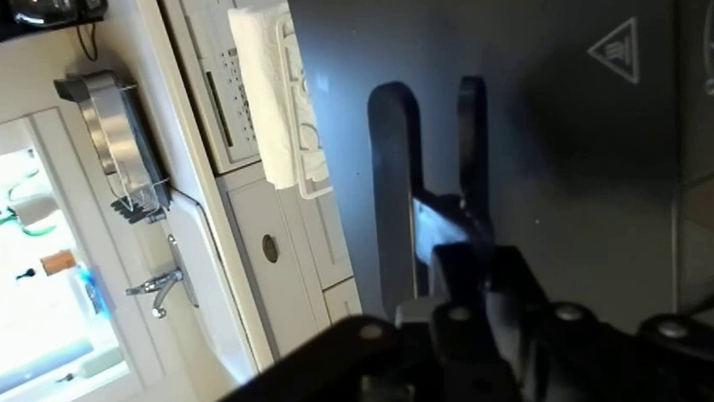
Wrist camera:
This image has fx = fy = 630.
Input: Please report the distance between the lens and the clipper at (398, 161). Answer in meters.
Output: Close to 0.175 m.
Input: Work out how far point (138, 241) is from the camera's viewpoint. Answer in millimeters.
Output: About 1844 mm.
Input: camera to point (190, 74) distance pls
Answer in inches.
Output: It's about 51.5 in away.
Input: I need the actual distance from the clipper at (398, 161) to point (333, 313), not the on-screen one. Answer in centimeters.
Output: Just about 144.0 cm.
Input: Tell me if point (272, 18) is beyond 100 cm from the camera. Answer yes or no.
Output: no
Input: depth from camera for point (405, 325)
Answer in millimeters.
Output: Its depth is about 131 mm.
